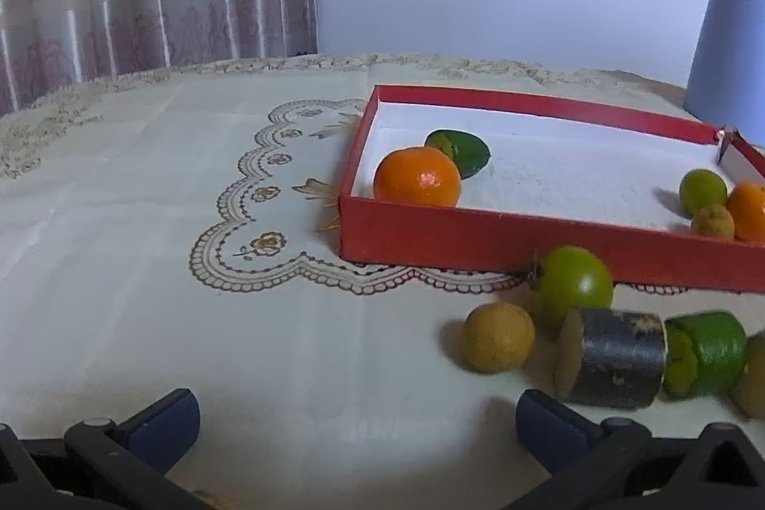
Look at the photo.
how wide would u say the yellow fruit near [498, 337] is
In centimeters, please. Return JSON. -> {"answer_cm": 2.7}
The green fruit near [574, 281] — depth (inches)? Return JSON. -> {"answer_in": 6.7}
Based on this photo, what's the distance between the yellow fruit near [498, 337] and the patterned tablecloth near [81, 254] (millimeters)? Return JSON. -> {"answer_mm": 214}
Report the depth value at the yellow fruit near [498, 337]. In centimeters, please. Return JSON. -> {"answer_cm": 15.6}
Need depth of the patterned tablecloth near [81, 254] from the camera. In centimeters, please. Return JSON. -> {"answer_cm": 23.1}
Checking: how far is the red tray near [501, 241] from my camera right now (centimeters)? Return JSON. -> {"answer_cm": 20.1}
